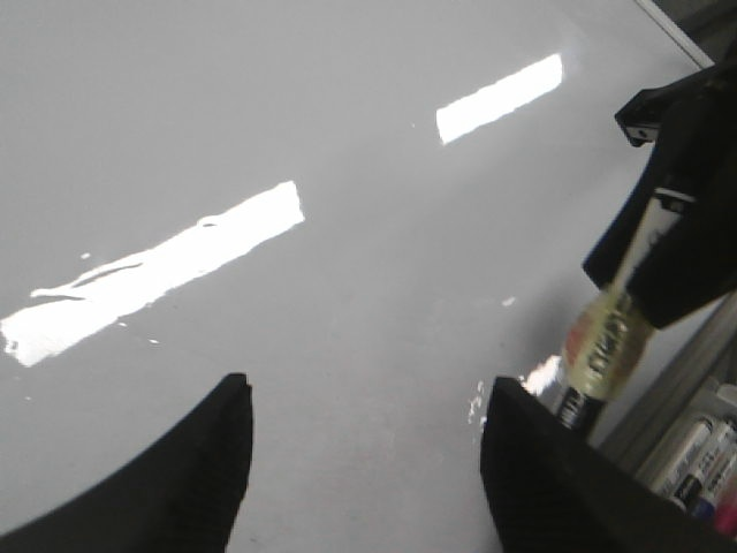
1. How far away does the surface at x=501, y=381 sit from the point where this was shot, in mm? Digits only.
112
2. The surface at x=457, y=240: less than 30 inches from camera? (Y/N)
Y
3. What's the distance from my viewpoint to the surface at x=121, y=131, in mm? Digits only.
279
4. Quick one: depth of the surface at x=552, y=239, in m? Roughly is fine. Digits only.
0.36
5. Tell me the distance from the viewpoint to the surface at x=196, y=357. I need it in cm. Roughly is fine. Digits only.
25
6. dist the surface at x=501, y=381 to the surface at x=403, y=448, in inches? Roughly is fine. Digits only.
7
